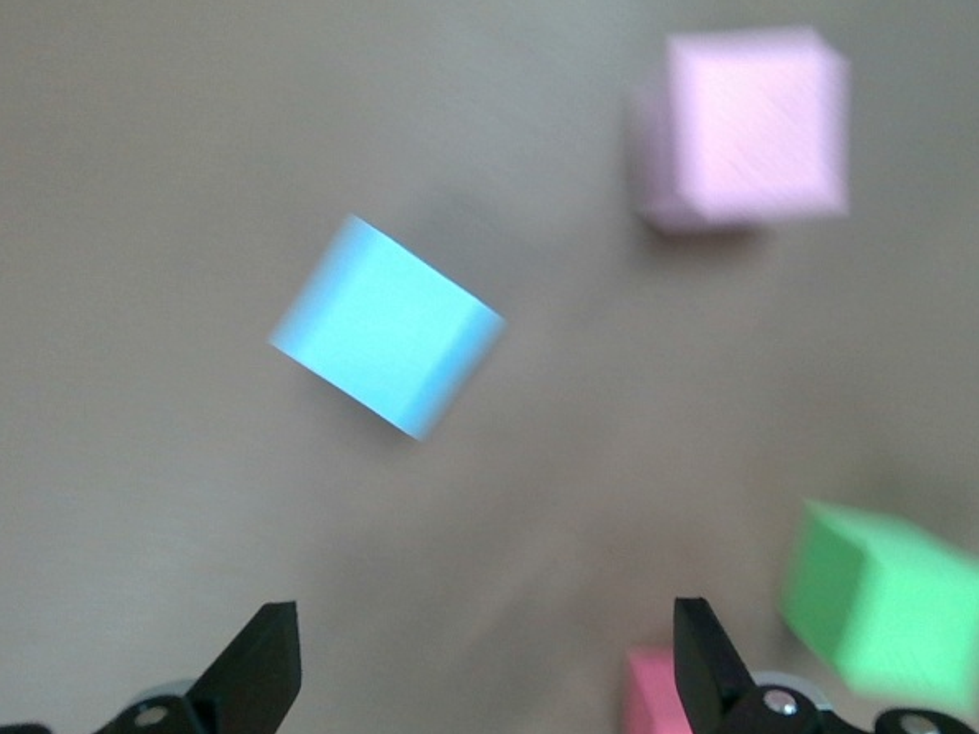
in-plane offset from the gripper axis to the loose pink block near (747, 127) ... 9.7 cm right, 14.6 cm up
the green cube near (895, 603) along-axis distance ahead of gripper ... 10.5 cm
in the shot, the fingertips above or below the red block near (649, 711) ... Above
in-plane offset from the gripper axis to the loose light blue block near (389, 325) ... 4.2 cm left, 7.0 cm up
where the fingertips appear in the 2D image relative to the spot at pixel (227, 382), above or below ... Below
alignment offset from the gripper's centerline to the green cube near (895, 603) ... 17.2 cm right, 5.1 cm down
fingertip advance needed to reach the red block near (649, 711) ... 13.6 cm
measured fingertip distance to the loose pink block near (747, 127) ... 20.1 cm
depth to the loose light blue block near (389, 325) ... 24.4 cm
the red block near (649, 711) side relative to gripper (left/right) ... Right
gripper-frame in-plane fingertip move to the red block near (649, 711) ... 7.2 cm right, 12.3 cm down
